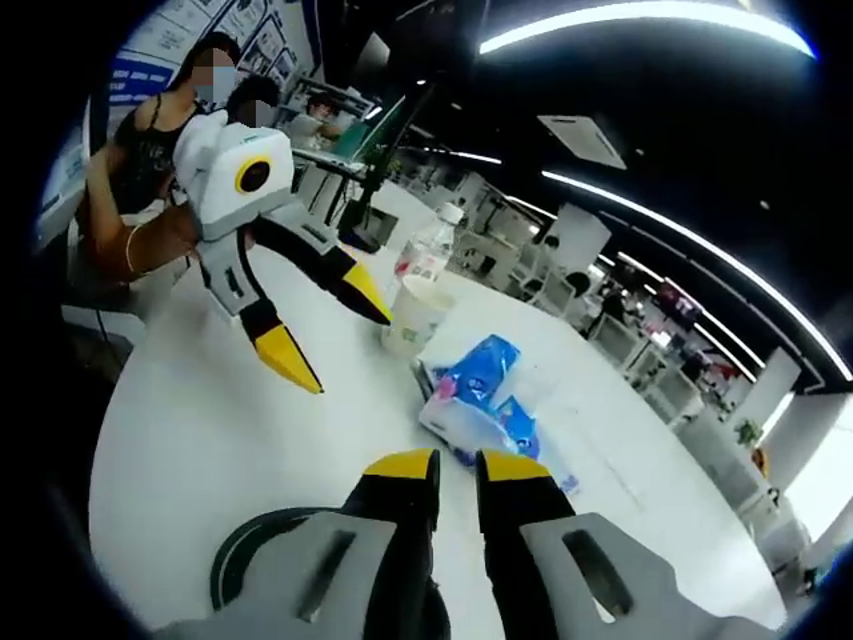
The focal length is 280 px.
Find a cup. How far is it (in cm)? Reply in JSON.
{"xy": [421, 306], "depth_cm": 30.0}
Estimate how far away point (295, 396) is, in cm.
20.8
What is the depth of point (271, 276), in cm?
32.6
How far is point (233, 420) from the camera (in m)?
0.154
